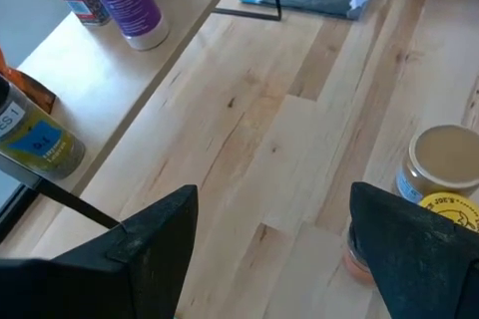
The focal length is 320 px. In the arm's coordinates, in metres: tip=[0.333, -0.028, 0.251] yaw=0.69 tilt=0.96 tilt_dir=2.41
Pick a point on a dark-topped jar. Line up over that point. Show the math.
Dark-topped jar: at (5, 119)
Where the gripper would land: (306, 305)
Gap right in the image ≈ -0.181 m
Gap up in the image ≈ 0.090 m
Image right, in the arm's axes = (cos(yaw), sin(yaw)) = (cos(0.69), sin(0.69)) = (0.771, 0.637)
Image up, in the arm's axes = (-sin(yaw), cos(yaw)) = (-0.637, 0.771)
Move = gap right × image right + gap up × image up = -0.181 × (0.771, 0.637) + 0.090 × (-0.637, 0.771) = (-0.197, -0.046) m
Target = tip + move = (0.333, -0.028) + (-0.197, -0.046) = (0.136, -0.074) m
Length of the move = √((-0.197)² + (-0.046)²) = 0.202 m
Lined up before the move (within 0.02 m)? 0.202 ≥ 0.02, so no
